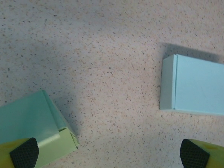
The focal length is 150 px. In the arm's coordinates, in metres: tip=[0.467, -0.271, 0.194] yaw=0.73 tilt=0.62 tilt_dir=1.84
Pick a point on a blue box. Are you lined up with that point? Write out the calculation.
Blue box: pixel (198, 90)
Spot straight below the gripper: (79, 118)
Gap right in the picture: about 0.218 m
Gap up in the picture: about 0.052 m
Picture right, in the arm's axes = (cos(yaw), sin(yaw)) = (cos(0.73), sin(0.73)) = (0.745, 0.667)
Picture up, in the arm's axes = (-sin(yaw), cos(yaw)) = (-0.667, 0.745)
Move = gap right * picture right + gap up * picture up = 0.218 * (0.745, 0.667) + 0.052 * (-0.667, 0.745) = (0.128, 0.184) m
Target = tip + move = (0.467, -0.271) + (0.128, 0.184) = (0.595, -0.087) m
Distance to move = sqrt(0.128^2 + 0.184^2) = 0.224 m
Lined up (within 0.02 m)? 0.224 >= 0.02, so no
